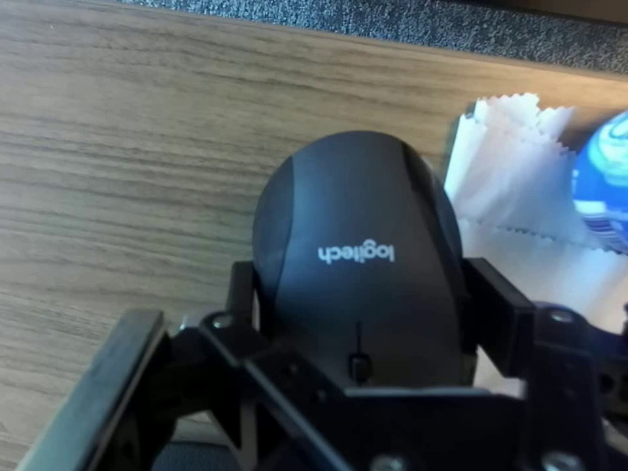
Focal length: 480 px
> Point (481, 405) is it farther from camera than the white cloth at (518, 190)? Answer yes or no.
no
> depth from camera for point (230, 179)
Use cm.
21.2 centimeters
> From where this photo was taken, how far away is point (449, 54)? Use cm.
19.7 centimeters
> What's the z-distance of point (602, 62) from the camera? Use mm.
867 millimeters
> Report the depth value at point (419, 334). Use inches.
5.0 inches
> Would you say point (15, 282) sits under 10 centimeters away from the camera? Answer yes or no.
no
